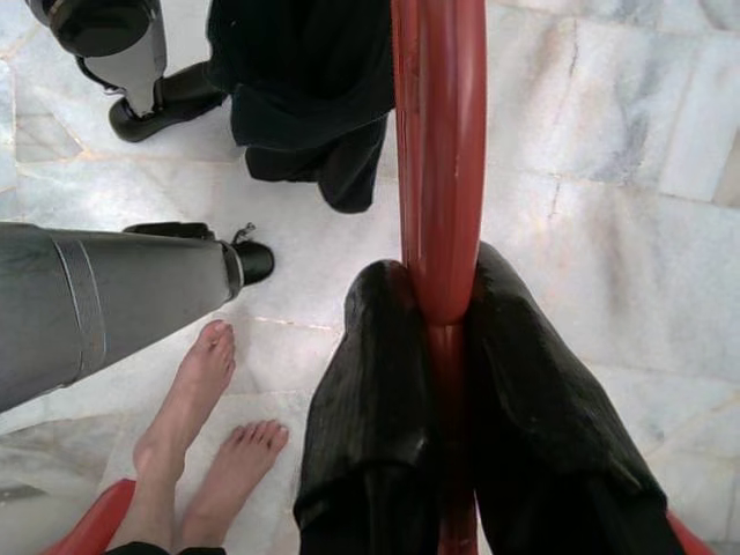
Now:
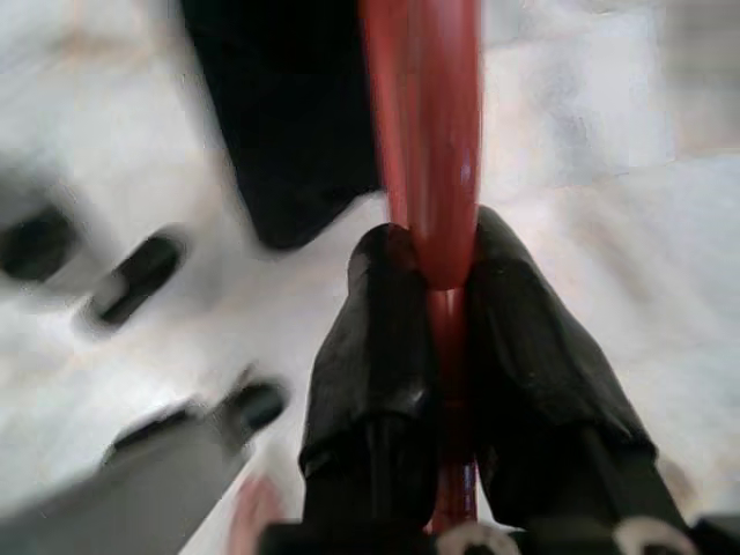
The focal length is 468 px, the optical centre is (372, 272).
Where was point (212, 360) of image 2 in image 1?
[218, 205]
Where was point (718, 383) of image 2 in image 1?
[645, 404]
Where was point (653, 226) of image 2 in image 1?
[660, 250]
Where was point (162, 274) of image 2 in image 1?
[197, 107]
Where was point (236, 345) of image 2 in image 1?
[245, 201]
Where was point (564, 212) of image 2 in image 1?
[590, 204]
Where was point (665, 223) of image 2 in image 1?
[671, 252]
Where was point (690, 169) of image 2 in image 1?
[718, 213]
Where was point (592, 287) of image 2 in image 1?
[581, 281]
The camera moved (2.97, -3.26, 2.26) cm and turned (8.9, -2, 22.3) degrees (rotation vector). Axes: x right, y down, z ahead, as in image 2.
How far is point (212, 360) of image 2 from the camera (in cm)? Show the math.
Match in image 1: (218, 205)
Lens distortion: small
Corrected for the turn = (218, 205) rotated by (-8.9, 2, -22.3) degrees = (236, 336)
Parallax in x = 236 - 212 = 24 px
Pixels from centre = 236 - 372 = -136 px
Depth = (focal length · move right - pixels from centre · move ahead) / parallax = (468 · 2.97 - (-136) · 2.26) / 24 = (1389.96 - (-307.36)) / 24 = 1697.32 / 24 = 70.7 cm
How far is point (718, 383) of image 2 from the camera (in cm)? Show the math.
Match in image 1: (645, 404)
Lens distortion: small
Corrected for the turn = (645, 404) rotated by (-8.9, 2, -22.3) degrees = (725, 361)
Parallax in y = 361 - 383 = -22 px
Pixels from centre = 361 - 272 = 89 px
Depth = (focal length · move down - pixels from centre · move ahead) / parallax = (468 · (-3.26) - 89 · 2.26) / (-22) = (-1525.68 - 201.14) / (-22) = -1726.82 / (-22) = 78.5 cm
